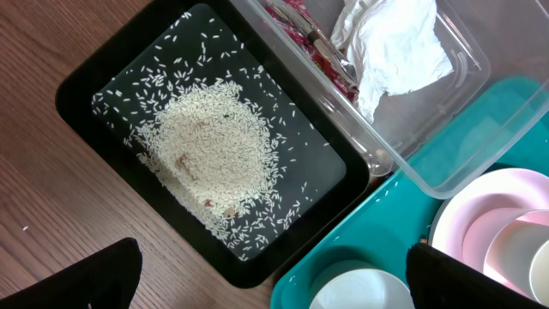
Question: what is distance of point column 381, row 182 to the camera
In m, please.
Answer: The camera is 0.331 meters from point column 381, row 182.

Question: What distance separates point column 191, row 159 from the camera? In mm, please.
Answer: Roughly 306 millimeters.

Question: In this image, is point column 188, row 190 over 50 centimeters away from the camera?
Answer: No.

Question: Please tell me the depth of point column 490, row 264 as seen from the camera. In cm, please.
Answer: Somewhere near 29.1 centimeters.

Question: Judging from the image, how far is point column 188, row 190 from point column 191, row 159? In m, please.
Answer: Roughly 0.035 meters in a straight line.

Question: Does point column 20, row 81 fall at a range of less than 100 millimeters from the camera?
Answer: No.

